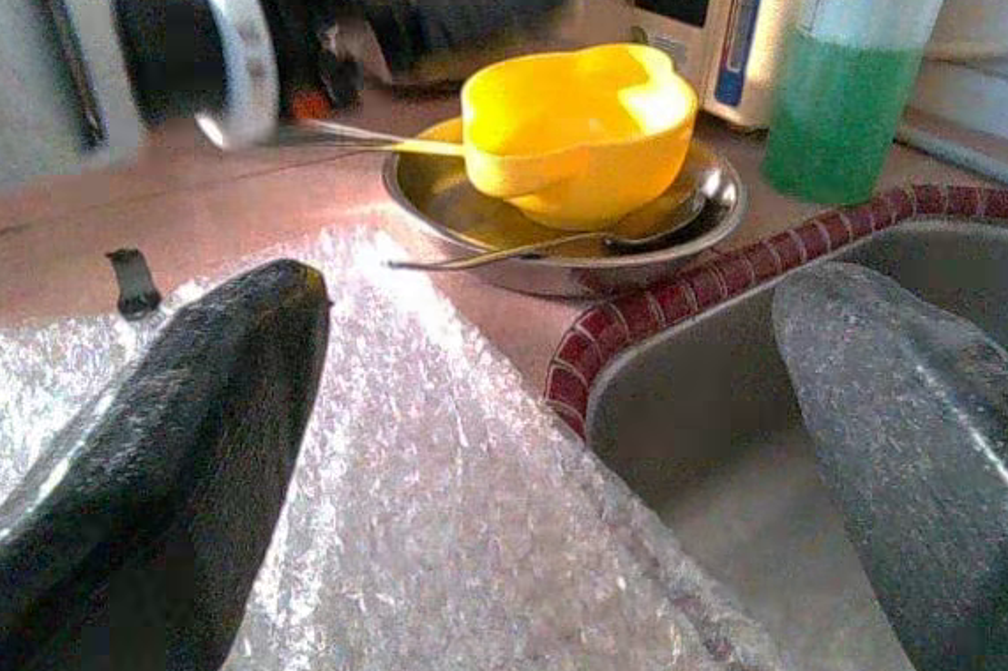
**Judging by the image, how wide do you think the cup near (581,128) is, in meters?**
0.099m

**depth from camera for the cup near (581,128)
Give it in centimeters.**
37.2cm

